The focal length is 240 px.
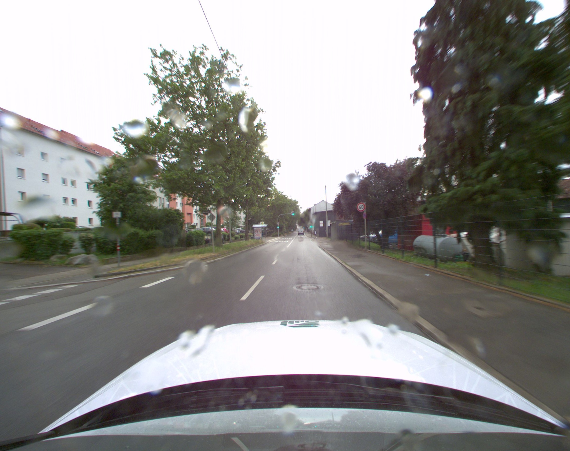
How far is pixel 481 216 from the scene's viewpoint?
646cm

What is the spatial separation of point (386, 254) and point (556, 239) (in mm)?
5872

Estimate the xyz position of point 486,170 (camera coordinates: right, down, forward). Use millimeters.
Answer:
(5867, -1568, 6617)

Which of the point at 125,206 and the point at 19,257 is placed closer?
the point at 19,257

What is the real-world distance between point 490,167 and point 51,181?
45.1 metres

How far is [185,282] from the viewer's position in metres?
7.54

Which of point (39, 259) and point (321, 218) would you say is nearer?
point (39, 259)

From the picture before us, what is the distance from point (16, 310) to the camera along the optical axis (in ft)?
18.5

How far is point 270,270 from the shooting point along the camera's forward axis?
375 inches

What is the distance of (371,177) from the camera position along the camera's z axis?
662 inches

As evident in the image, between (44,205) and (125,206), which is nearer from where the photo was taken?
(125,206)

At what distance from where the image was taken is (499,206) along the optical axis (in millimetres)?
5090

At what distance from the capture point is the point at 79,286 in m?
8.26

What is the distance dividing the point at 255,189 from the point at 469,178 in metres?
20.8

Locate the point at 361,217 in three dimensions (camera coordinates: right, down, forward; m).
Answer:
(6.03, -0.63, 18.29)

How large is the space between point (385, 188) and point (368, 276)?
991cm

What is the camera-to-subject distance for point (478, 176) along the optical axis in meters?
6.62

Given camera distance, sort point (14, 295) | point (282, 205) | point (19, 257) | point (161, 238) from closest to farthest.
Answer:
1. point (14, 295)
2. point (19, 257)
3. point (161, 238)
4. point (282, 205)

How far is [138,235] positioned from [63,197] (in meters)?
26.2

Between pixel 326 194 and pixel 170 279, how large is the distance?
106ft

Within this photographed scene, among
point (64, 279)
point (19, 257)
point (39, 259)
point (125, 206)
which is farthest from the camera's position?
point (125, 206)

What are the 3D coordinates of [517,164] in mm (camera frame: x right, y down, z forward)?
(6276, -1623, 6096)

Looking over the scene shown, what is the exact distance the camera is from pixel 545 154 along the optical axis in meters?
4.21
